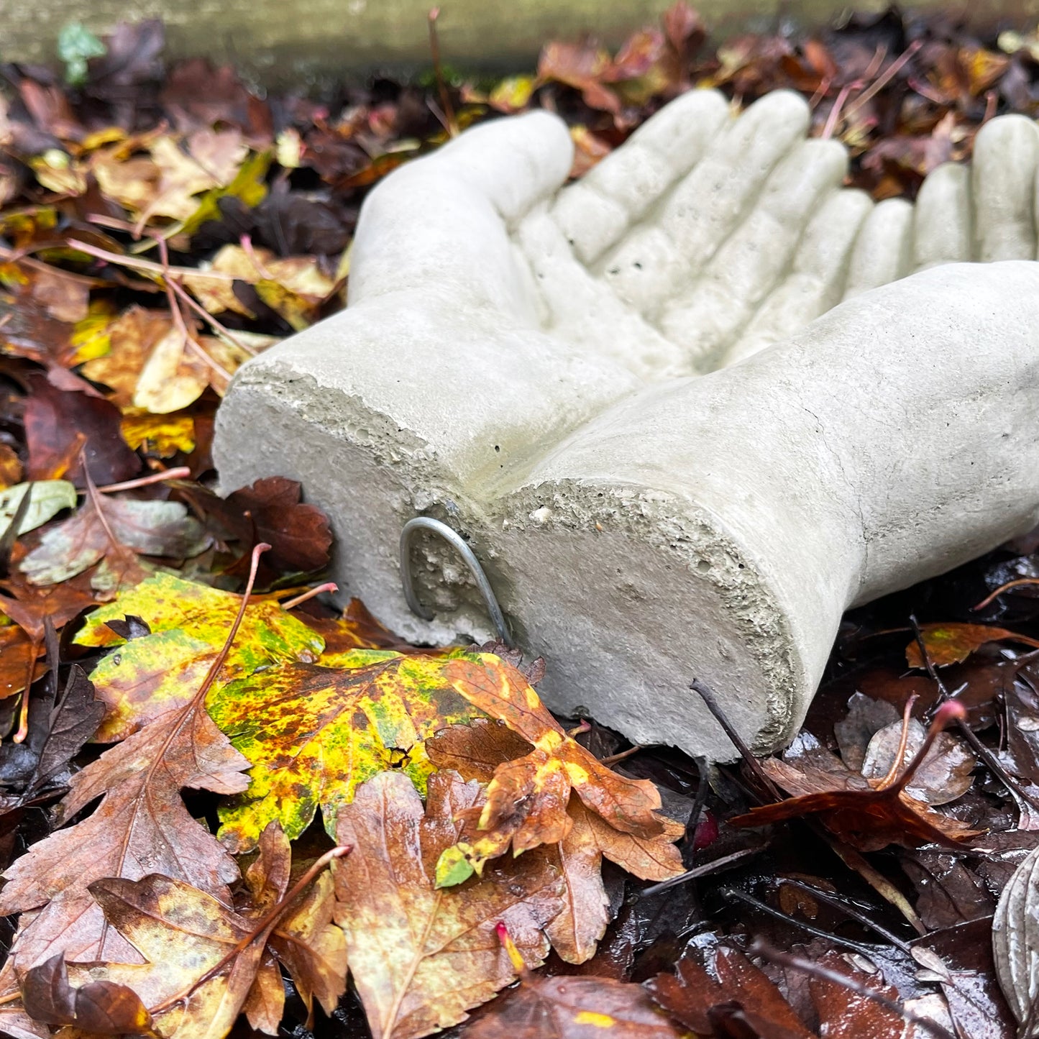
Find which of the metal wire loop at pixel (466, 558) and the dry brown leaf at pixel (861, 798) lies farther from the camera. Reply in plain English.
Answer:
The metal wire loop.
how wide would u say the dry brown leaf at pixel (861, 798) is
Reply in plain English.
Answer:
I'd put it at 0.03 metres.
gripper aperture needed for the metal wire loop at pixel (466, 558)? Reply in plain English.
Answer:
Roughly 0.02 metres.
